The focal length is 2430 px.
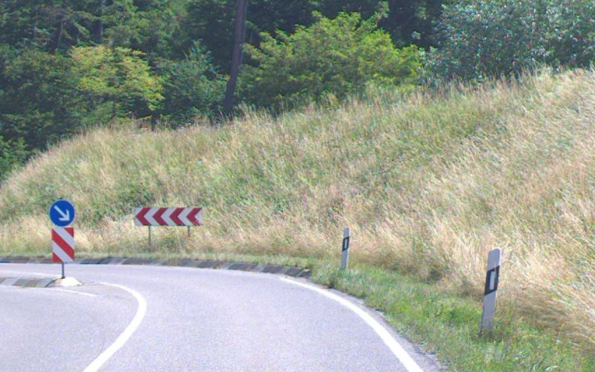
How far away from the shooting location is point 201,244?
6286cm

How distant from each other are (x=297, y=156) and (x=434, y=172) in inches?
473

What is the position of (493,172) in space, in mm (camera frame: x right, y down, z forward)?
(4379, -312, 54067)

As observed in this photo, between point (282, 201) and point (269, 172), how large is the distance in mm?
5319

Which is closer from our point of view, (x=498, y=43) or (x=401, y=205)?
(x=401, y=205)

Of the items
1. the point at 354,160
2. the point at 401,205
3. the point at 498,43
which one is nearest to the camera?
the point at 401,205

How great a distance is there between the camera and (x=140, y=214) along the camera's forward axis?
77158 millimetres

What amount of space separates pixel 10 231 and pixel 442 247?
3533 cm

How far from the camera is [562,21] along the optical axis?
74654 mm

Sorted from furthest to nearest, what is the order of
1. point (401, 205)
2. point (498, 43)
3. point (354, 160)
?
point (498, 43) → point (354, 160) → point (401, 205)

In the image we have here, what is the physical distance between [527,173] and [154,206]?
19813 millimetres

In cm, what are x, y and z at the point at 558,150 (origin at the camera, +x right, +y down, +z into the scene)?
(546, -75, 5070)

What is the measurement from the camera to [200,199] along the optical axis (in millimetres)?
74593

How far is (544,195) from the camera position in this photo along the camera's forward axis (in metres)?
45.5

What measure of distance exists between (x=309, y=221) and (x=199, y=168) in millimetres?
15750

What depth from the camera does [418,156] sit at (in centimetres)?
6308

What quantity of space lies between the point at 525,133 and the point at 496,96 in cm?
710

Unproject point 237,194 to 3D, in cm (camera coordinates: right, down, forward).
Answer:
(-178, 26, 7174)

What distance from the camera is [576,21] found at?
7451 centimetres

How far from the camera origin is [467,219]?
146 ft

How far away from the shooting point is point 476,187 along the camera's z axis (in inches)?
2108
